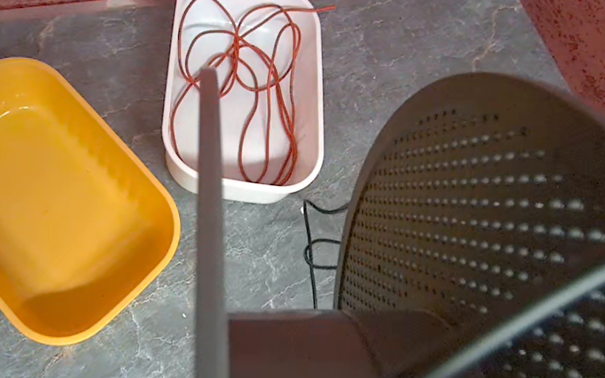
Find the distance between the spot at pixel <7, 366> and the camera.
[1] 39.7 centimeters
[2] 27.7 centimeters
1

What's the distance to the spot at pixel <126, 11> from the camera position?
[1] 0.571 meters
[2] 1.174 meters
1

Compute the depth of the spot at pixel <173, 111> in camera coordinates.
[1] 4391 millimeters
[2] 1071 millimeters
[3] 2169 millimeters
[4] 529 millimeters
4

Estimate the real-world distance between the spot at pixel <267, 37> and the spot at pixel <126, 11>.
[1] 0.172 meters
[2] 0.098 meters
1

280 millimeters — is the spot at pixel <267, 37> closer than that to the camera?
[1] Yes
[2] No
2

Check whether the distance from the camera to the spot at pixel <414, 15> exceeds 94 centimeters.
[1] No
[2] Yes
1

